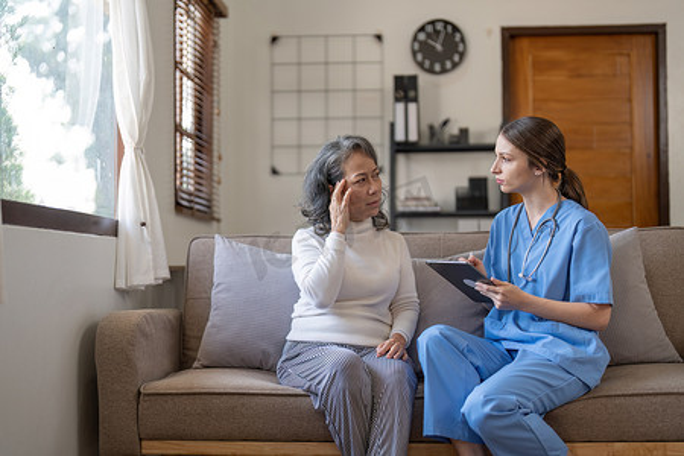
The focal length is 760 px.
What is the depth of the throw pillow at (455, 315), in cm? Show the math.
Edges: (420, 258), (420, 374)
Real span ≈ 35.2 cm
Apparent span = 374 - 258 = 116 px
Depth = focal length × real span / apparent span = 760 × 35.2 / 116 = 230.6 cm
